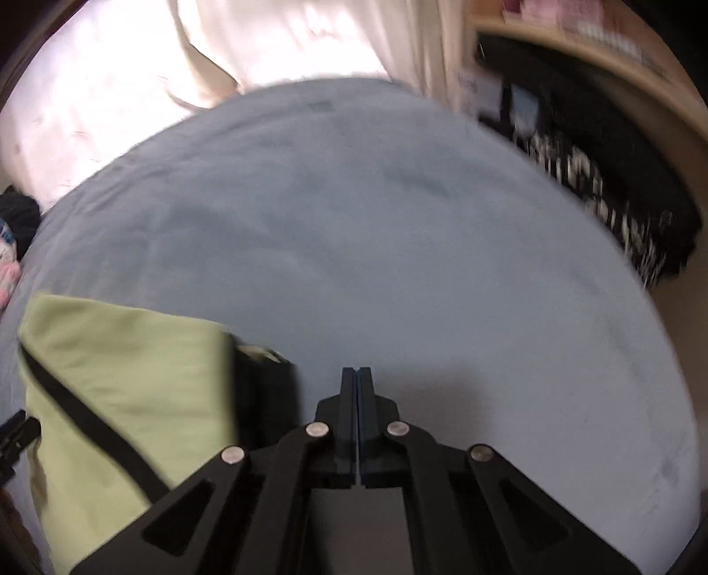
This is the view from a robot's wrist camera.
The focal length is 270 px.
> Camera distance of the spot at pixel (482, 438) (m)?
0.127m.
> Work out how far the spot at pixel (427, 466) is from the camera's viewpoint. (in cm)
5.9cm.
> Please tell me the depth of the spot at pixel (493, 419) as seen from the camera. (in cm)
13.2cm.
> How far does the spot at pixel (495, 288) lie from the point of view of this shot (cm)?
17.7cm.
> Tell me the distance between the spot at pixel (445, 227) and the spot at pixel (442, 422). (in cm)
15.3cm.
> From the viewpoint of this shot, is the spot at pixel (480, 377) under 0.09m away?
No.
